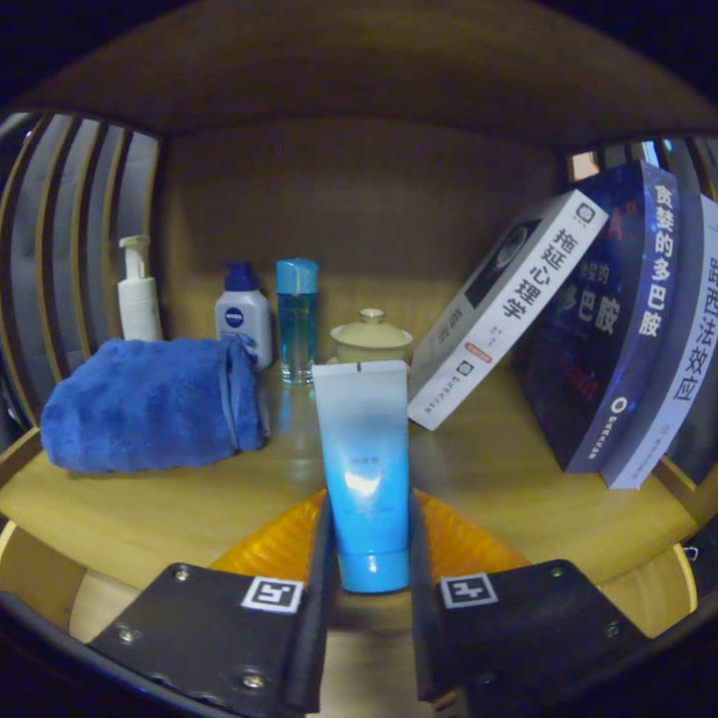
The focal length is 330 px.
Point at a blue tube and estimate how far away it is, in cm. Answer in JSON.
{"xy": [364, 469], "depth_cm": 11.9}
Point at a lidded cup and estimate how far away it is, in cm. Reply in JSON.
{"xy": [371, 339], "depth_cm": 30.3}
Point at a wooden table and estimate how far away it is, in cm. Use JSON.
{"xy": [145, 509], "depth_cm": 15.1}
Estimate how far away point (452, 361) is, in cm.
24.0
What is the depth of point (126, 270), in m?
0.269
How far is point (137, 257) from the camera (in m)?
0.257
